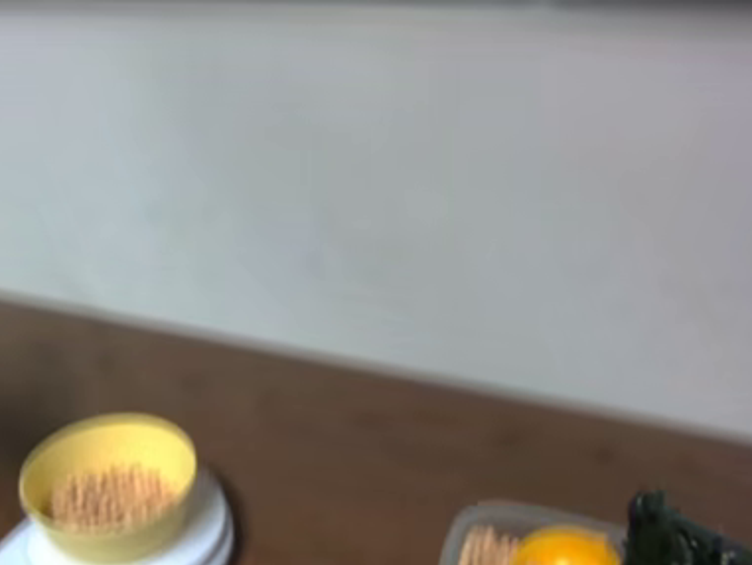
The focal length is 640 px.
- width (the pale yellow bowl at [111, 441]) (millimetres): 116
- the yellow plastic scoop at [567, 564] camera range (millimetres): 409
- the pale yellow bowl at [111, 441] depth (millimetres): 485
